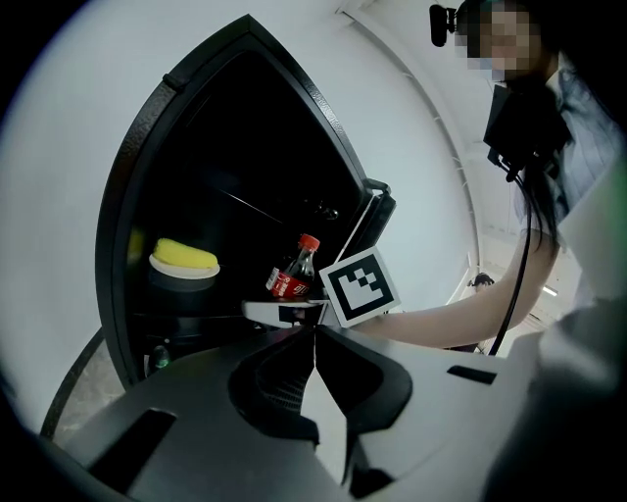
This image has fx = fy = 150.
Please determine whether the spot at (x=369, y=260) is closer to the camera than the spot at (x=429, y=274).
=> Yes.
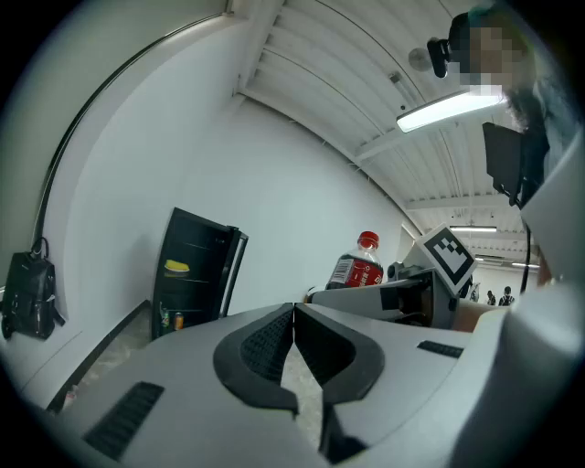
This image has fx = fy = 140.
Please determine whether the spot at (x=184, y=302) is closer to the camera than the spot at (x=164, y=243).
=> No.
